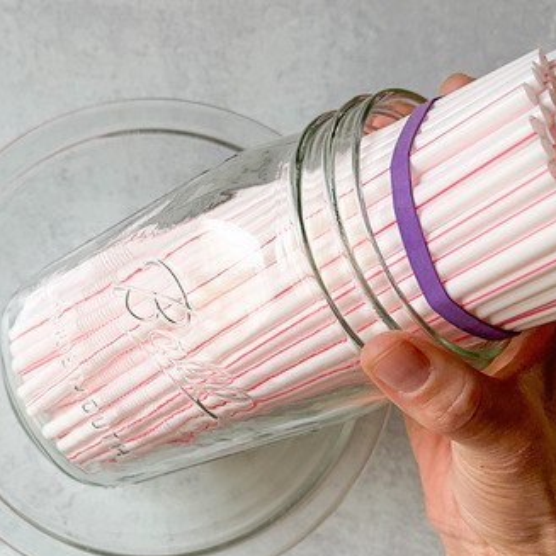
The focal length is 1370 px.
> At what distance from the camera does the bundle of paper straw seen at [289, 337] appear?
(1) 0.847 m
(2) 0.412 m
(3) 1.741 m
2
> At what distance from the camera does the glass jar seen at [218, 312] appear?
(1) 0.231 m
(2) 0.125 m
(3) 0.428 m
3
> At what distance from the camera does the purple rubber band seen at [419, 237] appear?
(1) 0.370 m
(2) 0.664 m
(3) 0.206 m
1
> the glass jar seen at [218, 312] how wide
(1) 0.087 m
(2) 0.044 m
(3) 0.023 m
1
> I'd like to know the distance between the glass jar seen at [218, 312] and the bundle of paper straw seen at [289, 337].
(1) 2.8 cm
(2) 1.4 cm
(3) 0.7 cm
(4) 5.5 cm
1
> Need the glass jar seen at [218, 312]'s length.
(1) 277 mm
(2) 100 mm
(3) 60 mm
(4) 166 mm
4
